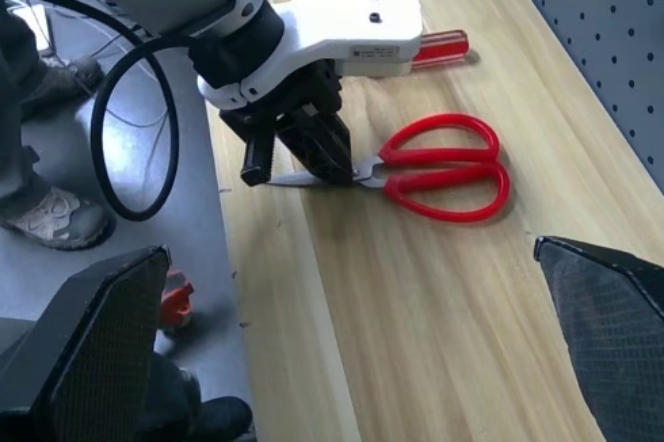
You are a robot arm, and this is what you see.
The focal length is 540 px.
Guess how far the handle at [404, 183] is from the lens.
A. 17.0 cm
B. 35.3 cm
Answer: B
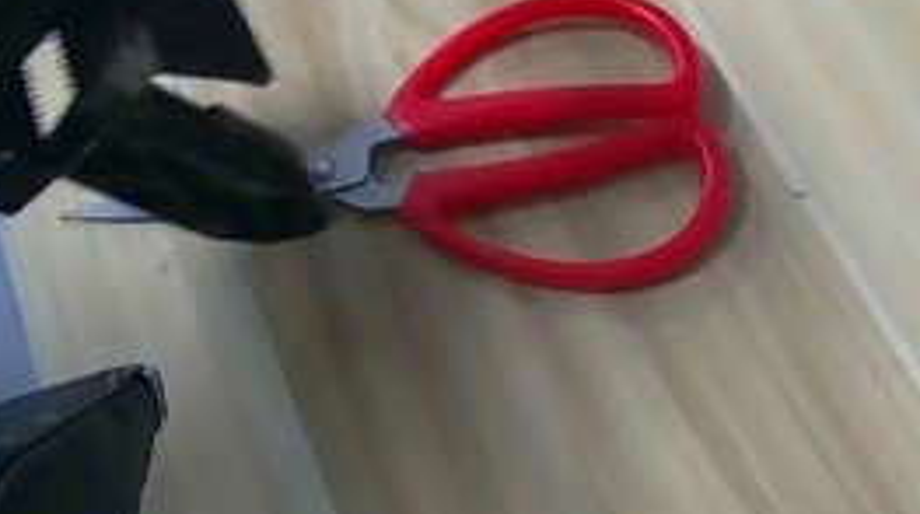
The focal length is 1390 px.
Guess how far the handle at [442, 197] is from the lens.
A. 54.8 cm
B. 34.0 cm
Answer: B
